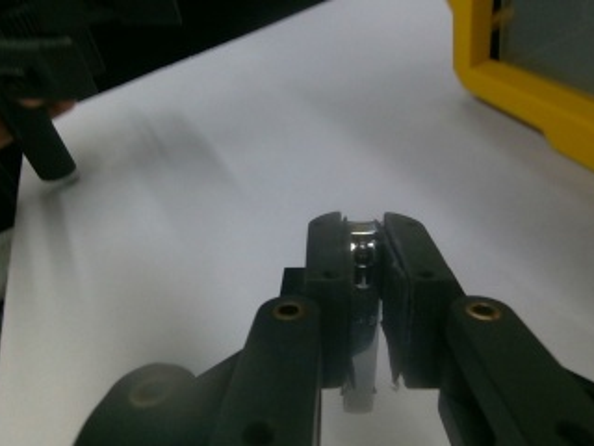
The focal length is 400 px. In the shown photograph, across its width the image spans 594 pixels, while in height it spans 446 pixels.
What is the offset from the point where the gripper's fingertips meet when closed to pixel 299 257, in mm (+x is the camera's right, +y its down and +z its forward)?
(-16, 10, 84)

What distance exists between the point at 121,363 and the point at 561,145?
9.09 inches

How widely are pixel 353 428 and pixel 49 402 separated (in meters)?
0.13

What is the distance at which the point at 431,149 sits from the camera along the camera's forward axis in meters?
0.22

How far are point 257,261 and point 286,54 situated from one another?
0.23 meters

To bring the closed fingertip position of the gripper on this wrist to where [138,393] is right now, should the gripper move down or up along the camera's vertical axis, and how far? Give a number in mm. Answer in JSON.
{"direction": "down", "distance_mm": 17}

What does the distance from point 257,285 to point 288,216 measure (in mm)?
44

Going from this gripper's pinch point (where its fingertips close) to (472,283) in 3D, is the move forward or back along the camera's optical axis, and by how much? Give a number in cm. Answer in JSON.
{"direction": "forward", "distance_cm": 5.0}

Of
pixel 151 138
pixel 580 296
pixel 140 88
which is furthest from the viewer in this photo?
pixel 140 88

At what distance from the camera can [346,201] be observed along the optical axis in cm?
21.3

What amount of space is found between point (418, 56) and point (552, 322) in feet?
0.75

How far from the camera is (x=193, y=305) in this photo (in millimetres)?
192

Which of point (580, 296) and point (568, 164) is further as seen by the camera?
point (568, 164)

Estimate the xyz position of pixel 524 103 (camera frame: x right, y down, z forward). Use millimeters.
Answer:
(119, -63, 202)

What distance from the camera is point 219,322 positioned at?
182mm

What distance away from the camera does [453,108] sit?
24.5 centimetres

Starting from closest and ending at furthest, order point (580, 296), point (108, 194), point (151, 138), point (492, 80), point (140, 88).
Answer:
point (580, 296), point (492, 80), point (108, 194), point (151, 138), point (140, 88)

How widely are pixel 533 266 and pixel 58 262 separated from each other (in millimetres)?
246

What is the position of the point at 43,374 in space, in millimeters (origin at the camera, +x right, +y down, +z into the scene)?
(-112, 67, 188)

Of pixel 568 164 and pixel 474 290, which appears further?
pixel 568 164

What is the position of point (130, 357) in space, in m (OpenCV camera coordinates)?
(-0.072, 0.059, 0.181)

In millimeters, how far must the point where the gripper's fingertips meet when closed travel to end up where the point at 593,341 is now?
96

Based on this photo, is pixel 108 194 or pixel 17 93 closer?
pixel 17 93

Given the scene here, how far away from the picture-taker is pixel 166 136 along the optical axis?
0.31m

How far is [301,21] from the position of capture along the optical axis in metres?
0.41

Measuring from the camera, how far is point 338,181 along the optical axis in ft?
0.74

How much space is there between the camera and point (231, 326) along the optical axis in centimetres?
17.9
